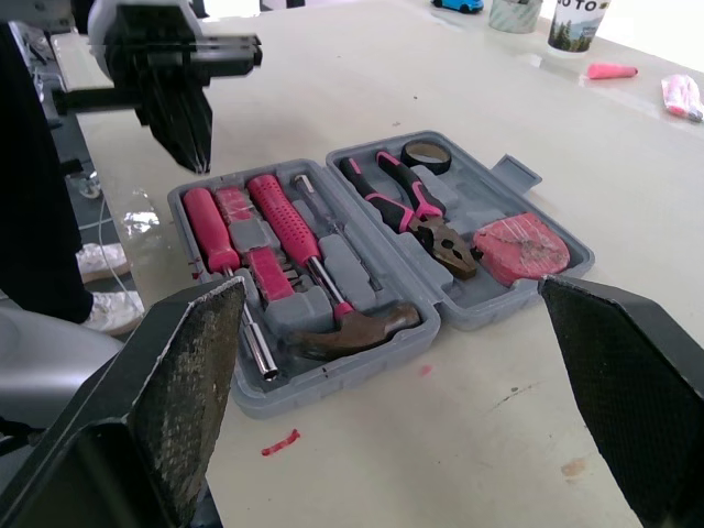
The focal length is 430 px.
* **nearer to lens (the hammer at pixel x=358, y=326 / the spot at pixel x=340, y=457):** the spot at pixel x=340, y=457
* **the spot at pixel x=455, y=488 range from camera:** 0.202 meters
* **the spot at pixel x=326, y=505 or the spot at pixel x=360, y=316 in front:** the spot at pixel x=326, y=505
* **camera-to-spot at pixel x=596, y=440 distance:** 0.080 meters
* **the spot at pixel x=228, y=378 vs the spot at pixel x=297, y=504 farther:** the spot at pixel x=297, y=504
